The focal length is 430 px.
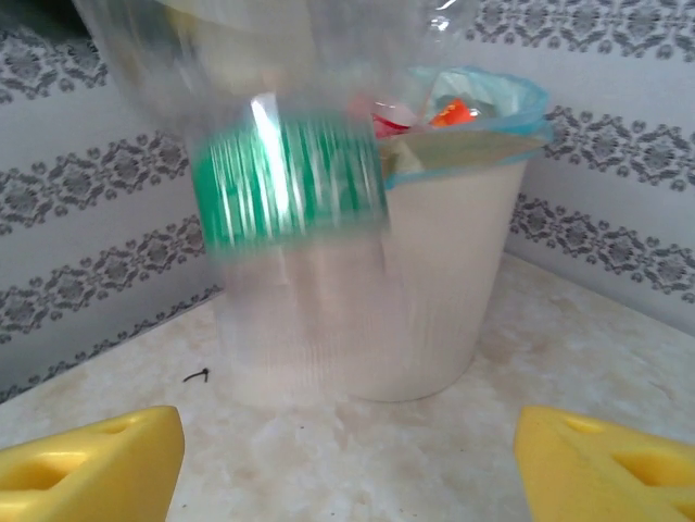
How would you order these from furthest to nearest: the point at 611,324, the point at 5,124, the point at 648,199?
the point at 611,324, the point at 648,199, the point at 5,124

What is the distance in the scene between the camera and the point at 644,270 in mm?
553

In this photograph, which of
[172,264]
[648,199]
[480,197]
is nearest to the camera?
[480,197]

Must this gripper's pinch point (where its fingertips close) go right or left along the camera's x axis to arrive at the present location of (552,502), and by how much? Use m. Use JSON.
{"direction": "right", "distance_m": 0.038}

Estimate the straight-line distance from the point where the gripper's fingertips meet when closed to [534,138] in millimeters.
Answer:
292

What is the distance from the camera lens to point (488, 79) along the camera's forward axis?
440 mm

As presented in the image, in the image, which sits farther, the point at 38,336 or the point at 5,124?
the point at 38,336

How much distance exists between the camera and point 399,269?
35.1 cm

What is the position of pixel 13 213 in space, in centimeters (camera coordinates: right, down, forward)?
(-38.3, -5.9, 48.4)

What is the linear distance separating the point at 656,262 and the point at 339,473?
0.469 meters

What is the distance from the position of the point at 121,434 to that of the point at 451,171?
0.835 feet

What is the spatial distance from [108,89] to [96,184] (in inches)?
4.53

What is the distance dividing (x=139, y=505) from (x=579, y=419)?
0.084 metres

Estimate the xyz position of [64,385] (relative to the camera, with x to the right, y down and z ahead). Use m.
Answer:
(-0.347, 0.147, 0.518)

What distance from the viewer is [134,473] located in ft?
0.243

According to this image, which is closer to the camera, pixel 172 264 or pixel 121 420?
pixel 121 420

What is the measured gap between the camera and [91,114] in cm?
49.6

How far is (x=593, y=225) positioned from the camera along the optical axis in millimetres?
579

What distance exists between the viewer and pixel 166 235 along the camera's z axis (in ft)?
2.050

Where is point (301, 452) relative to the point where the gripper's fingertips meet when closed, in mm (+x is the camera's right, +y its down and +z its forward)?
(-48, 155, 339)

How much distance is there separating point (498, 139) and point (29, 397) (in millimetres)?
583

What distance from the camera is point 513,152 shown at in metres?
0.306

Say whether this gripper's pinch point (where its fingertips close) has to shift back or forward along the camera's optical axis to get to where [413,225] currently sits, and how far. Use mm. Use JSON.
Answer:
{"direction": "forward", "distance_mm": 229}

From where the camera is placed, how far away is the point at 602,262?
59.2 centimetres

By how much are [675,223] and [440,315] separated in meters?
0.340

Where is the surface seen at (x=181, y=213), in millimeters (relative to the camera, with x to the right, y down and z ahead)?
(-244, -76, 627)
